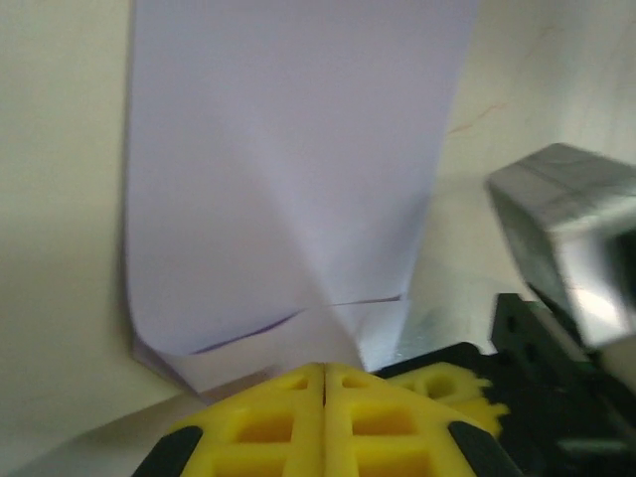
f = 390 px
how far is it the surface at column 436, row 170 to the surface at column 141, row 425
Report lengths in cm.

12.0cm

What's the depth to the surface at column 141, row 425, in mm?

86mm

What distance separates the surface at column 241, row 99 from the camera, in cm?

8.2cm

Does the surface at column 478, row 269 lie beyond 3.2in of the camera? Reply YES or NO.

YES

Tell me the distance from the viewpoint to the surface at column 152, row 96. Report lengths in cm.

7.0cm

